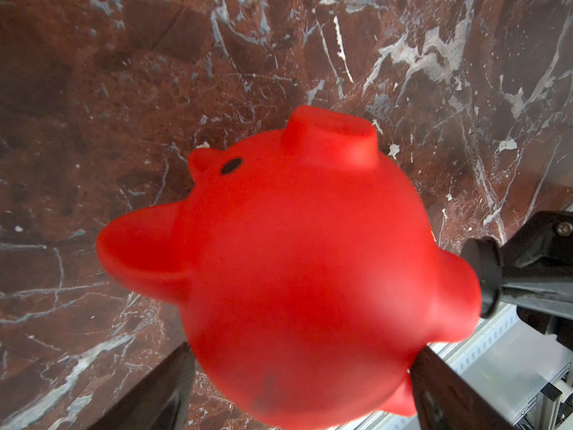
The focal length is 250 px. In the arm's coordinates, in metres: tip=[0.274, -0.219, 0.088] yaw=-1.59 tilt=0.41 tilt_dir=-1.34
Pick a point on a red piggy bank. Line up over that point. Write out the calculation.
Red piggy bank: at (308, 277)
Going straight down, the gripper lands at: (301, 357)
Error right in the picture ≈ -0.004 m
Error up in the picture ≈ 0.045 m
Picture right, in the arm's axes = (cos(yaw), sin(yaw)) = (cos(-1.59), sin(-1.59)) = (-0.019, -1.000)
Picture up, in the arm's axes = (-sin(yaw), cos(yaw)) = (1.000, -0.019)
Move = error right × picture right + error up × picture up = -0.004 × (-0.019, -1.000) + 0.045 × (1.000, -0.019) = (0.045, 0.003) m
New position = tip + move = (0.274, -0.219) + (0.045, 0.003) = (0.319, -0.216) m
Length of the move = √(0.045² + 0.003²) = 0.045 m
Lined up before the move (within 0.02 m)? 0.045 ≥ 0.02, so no
